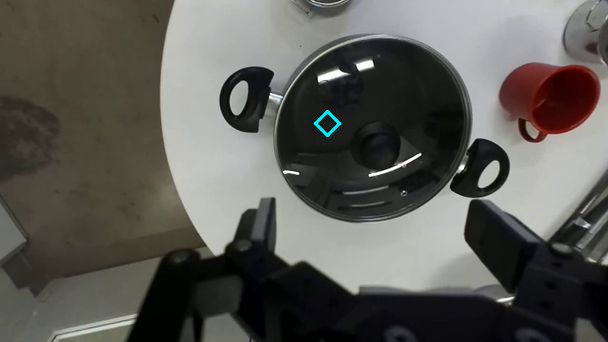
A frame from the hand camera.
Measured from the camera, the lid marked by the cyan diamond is 51.0cm away.
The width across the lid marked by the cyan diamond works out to 24.3cm.
